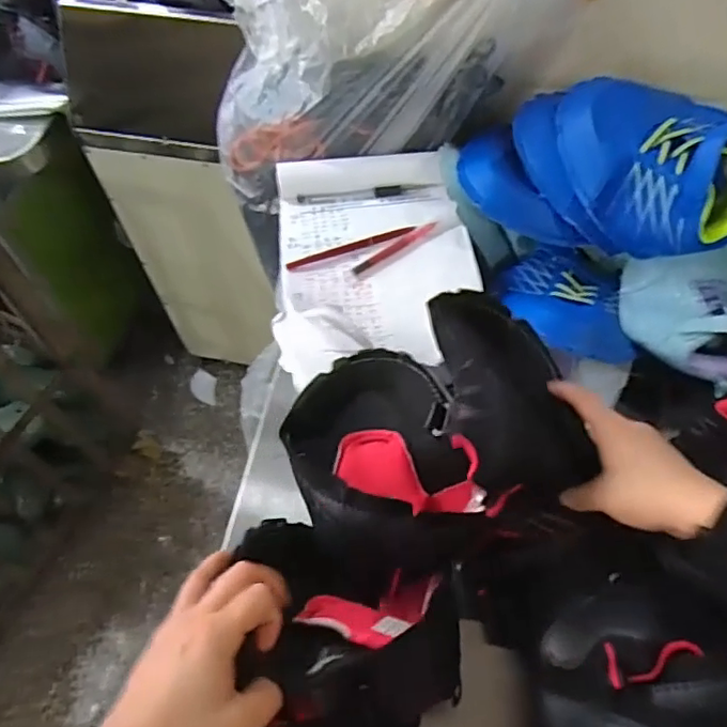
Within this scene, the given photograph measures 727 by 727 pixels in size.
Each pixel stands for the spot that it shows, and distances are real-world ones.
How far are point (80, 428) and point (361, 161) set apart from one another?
73.4cm

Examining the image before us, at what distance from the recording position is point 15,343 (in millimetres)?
1204

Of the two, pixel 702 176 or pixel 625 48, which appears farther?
pixel 625 48

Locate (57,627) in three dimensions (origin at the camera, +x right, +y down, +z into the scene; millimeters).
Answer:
(-637, 548, 1311)

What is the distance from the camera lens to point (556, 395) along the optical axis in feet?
1.618

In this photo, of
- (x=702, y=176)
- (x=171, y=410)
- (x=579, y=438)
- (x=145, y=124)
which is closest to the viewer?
(x=579, y=438)

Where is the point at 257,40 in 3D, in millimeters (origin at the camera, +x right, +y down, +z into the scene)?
(-125, -380, 740)

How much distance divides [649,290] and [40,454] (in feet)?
3.274

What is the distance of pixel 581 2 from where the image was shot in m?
0.617

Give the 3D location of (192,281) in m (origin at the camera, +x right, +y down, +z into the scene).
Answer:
(-0.356, -0.171, 1.318)

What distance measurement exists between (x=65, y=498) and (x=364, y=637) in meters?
1.020

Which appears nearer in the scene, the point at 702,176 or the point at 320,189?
the point at 702,176

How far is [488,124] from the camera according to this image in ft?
2.329

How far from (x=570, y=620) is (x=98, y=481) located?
1080 mm

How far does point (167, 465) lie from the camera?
4.808ft

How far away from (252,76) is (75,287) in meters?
0.774

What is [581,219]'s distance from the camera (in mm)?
626

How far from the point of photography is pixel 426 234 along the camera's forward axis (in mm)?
653

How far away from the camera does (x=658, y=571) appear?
446 millimetres

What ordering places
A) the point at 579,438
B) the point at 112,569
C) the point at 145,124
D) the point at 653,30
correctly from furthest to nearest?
1. the point at 112,569
2. the point at 145,124
3. the point at 653,30
4. the point at 579,438

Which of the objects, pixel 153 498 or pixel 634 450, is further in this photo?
pixel 153 498

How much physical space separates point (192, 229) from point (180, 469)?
1.966 feet

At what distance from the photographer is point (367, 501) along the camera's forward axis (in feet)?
1.451
